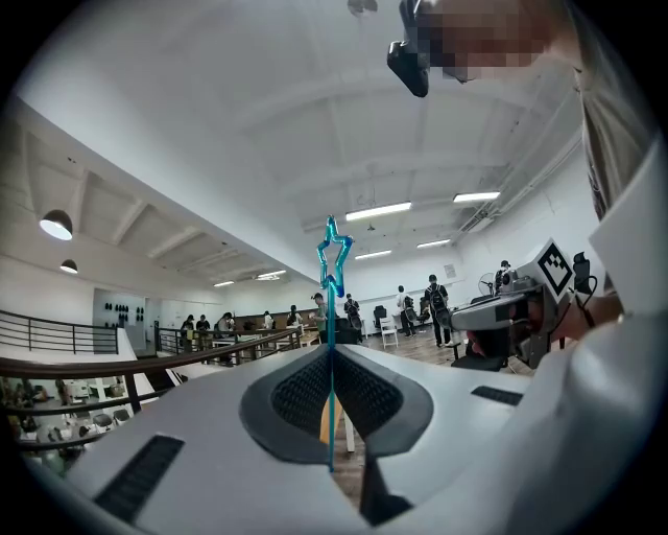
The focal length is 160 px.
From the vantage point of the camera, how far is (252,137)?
1.713 m

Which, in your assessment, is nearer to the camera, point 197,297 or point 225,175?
point 225,175

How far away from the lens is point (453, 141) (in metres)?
1.872

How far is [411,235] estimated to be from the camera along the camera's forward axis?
4.862 m

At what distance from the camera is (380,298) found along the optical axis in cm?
542.4

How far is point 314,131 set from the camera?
5.922ft

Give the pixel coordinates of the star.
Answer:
[334,257]

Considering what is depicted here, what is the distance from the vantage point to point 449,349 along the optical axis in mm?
2498

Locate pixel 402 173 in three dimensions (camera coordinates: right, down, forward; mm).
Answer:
(1346, -1785, 2595)

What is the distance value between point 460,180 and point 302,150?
3.405 metres

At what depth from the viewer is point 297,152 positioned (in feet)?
6.763

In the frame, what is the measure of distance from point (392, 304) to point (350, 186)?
4.251m

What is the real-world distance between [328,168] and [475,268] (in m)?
5.861

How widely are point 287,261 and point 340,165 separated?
1891mm

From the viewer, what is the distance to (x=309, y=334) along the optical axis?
337.5cm

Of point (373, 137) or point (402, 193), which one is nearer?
point (373, 137)

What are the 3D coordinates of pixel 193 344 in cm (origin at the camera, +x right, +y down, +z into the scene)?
(-374.8, 209.0, 319.7)
